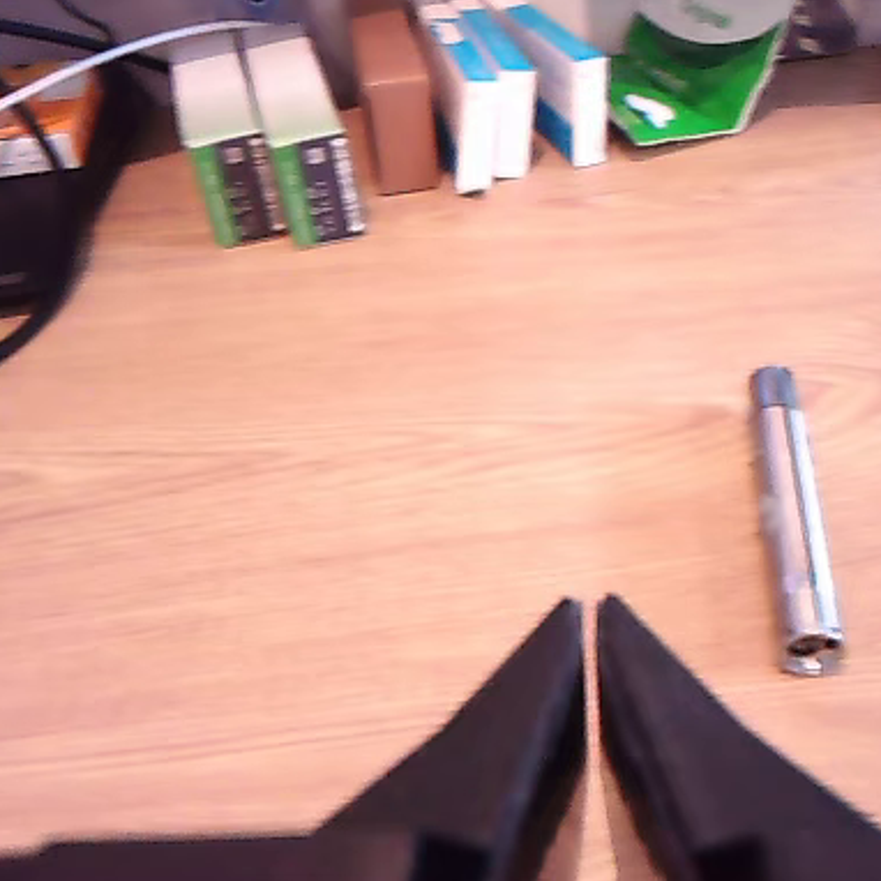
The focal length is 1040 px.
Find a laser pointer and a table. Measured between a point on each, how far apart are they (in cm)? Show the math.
Laser pointer: pixel (799, 520), depth ≈ 28.5 cm
Table: pixel (261, 480), depth ≈ 33.9 cm
Difference in the image plane ≈ 16.2 cm
Depth difference = 33.9 − 28.5 = 5.4 cm
Straight-line distance = √(difference in the image plane² + depth difference²) = √(16.2² + 5.4²) = 17.1 cm
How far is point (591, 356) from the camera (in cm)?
38.2
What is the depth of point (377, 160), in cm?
49.2
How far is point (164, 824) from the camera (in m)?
0.245
